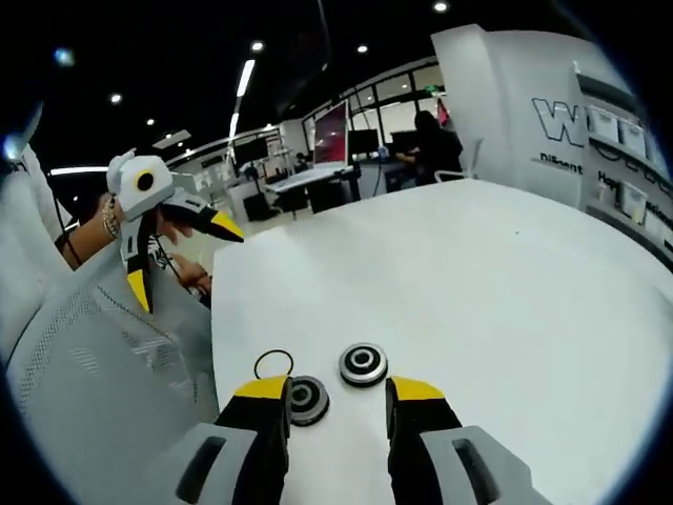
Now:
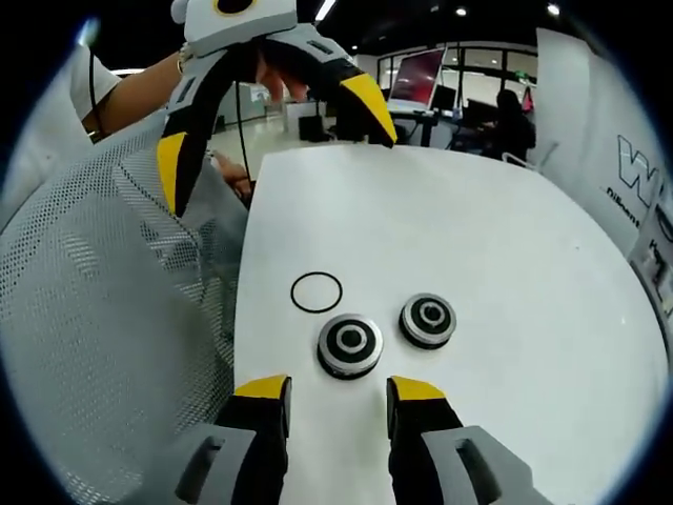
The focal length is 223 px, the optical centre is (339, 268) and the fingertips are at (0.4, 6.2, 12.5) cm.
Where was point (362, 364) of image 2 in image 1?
[312, 410]
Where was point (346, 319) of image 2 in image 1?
[296, 380]
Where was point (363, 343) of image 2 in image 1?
[309, 396]
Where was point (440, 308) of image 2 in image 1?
[369, 352]
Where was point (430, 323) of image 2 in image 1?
[361, 366]
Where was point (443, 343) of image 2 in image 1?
[381, 377]
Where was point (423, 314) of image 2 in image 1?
[354, 360]
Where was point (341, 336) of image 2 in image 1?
[292, 394]
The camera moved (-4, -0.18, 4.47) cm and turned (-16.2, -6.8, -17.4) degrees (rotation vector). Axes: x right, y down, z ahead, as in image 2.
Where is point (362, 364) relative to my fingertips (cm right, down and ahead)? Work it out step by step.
In image 1: (312, 410)
Lens distortion: too large to triangulate
Depth ≈ 12.4 cm
Right of the camera ≈ 1.4 cm
Down from the camera ≈ 5.8 cm
Offset = (right, down, depth) - fingertips = (1.4, 5.8, 12.4) - (0.4, 6.2, 12.5) = (1.0, -0.4, -0.1) cm
Between the fingers? yes
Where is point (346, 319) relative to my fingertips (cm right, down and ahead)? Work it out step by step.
In image 1: (296, 380)
Lens distortion: too large to triangulate
Depth ≈ 14.7 cm
Right of the camera = (x - centre x) × depth / focal length = (346 - 339) × 14.7 / 223 = 0.5 cm
Down from the camera = (y - centre y) × depth / focal length = (319 - 268) × 14.7 / 223 = 3.4 cm
Offset = (right, down, depth) - fingertips = (0.5, 3.4, 14.7) - (0.4, 6.2, 12.5) = (0.1, -2.8, 2.2) cm
Between the fingers? no
